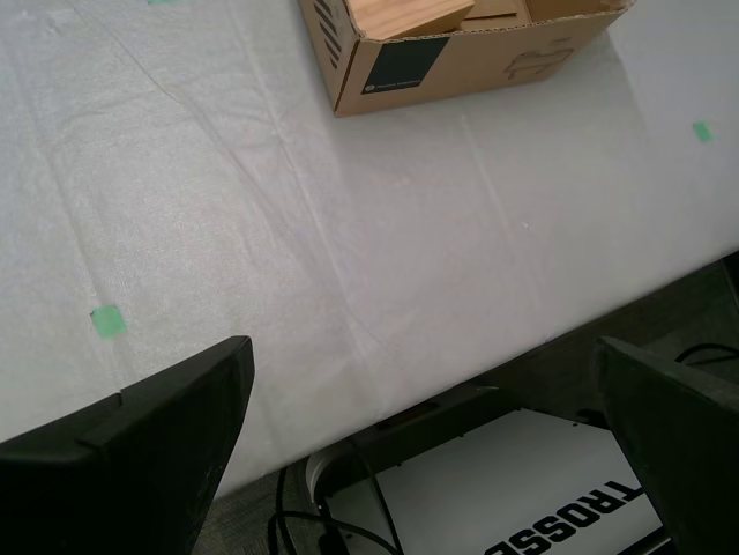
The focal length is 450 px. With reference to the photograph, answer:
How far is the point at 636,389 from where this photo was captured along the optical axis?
0.089 metres

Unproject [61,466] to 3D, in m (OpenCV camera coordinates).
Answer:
(-0.036, 0.021, 0.051)

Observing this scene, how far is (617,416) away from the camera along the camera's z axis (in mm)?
96

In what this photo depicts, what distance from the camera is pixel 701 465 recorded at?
7.4cm

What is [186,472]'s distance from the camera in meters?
0.077

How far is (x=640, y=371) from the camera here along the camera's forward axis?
0.088 meters

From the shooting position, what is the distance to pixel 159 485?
0.069 metres

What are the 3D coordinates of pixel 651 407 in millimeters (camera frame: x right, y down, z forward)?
(51, 24, 85)

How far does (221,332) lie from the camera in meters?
0.299

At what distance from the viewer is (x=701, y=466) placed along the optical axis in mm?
74

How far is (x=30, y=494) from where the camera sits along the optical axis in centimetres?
4.7

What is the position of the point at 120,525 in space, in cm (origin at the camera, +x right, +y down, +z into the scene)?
(-3.5, 3.3, 6.1)
